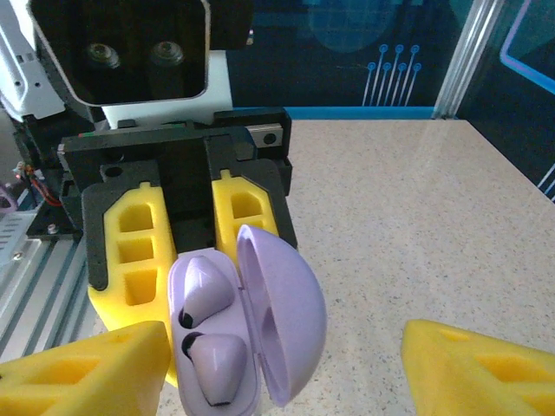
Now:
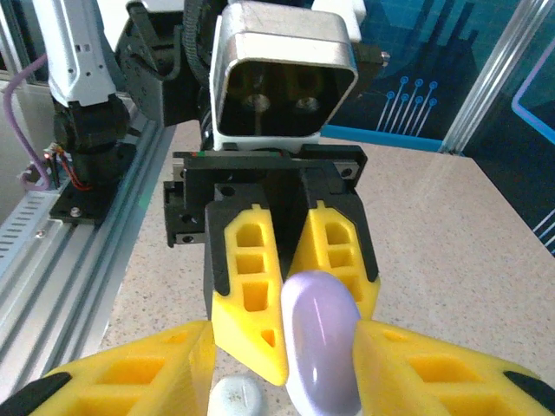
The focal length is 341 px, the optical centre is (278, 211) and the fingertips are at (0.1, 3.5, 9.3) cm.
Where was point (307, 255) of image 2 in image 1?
[217, 233]
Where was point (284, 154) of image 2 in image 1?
[188, 125]
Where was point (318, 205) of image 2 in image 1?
[222, 176]
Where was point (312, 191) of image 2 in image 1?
[216, 160]
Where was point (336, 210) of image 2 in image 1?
[244, 178]
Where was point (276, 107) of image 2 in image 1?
[133, 59]
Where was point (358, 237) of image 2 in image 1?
[272, 205]
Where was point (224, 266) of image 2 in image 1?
[102, 256]
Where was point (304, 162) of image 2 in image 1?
[210, 130]
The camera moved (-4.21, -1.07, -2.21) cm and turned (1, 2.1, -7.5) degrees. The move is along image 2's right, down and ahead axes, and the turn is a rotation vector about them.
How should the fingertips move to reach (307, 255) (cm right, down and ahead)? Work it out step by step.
Match in image 1: (217, 233)
Lens distortion: small
Without the rotation = (217, 233) rotated by (-1, -2.1, 7.5) degrees = (201, 230)
Parallax in x = 201 - 307 = -106 px
Pixels from centre = 201 - 278 = -77 px
Depth = (focal length * move right - pixels from centre * move ahead) / parallax = (341 * (-4.21) - (-77) * (-2.21)) / (-106) = (-1435.61 - 170.17) / (-106) = -1605.78 / (-106) = 15.1 cm
Right of the camera = (x - centre x) * depth / focal length = (307 - 278) * 15.1 / 341 = 1.3 cm
Down from the camera = (y - centre y) * depth / focal length = (255 - 211) * 15.1 / 341 = 1.9 cm
Offset = (right, down, depth) - fingertips = (1.3, 1.9, 15.1) - (0.1, 3.5, 9.3) = (1.2, -1.6, 5.8) cm
If I closed now, would that point be between the fingertips? no
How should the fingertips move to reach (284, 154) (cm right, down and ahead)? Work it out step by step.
Match in image 1: (188, 125)
Lens distortion: small
Without the rotation = (188, 125) rotated by (-1, -2.1, 7.5) degrees = (187, 119)
Parallax in x = 187 - 284 = -97 px
Pixels from centre = 187 - 278 = -91 px
Depth = (focal length * move right - pixels from centre * move ahead) / parallax = (341 * (-4.21) - (-91) * (-2.21)) / (-97) = (-1435.61 - 201.11) / (-97) = -1636.72 / (-97) = 16.9 cm
Right of the camera = (x - centre x) * depth / focal length = (284 - 278) * 16.9 / 341 = 0.3 cm
Down from the camera = (y - centre y) * depth / focal length = (154 - 211) * 16.9 / 341 = -2.8 cm
Offset = (right, down, depth) - fingertips = (0.3, -2.8, 16.9) - (0.1, 3.5, 9.3) = (0.2, -6.3, 7.6) cm
If I closed now, would that point be between the fingertips? no
